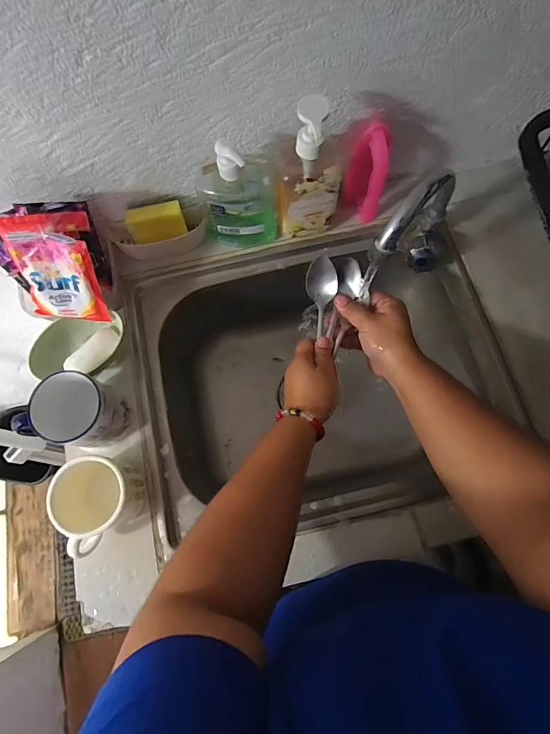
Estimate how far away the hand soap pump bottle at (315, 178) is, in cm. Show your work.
Edge pixels: (323, 95), (298, 238)
Actual size ≈ 18.1 cm
Size in pixels = √((323 − 298)² + (238 − 95)²) = 145 px
Focal length ≈ 390 px
Distance = focal length × actual size ÷ size in pixels = 390 × 18.1 ÷ 145 = 48.7 cm
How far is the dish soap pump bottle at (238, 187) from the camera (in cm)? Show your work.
Edge pixels: (225, 142), (226, 245)
Actual size ≈ 13.3 cm
Size in pixels = √((226 − 225)² + (245 − 142)²) = 103 px
Distance = focal length × actual size ÷ size in pixels = 390 × 13.3 ÷ 103 = 50.4 cm
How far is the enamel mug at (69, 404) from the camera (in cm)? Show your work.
Edge pixels: (21, 416), (130, 415)
Actual size ≈ 13.2 cm
Size in pixels = √((130 − 21)² + (416 − 415)²) = 109 px
Distance = focal length × actual size ÷ size in pixels = 390 × 13.2 ÷ 109 = 47.2 cm
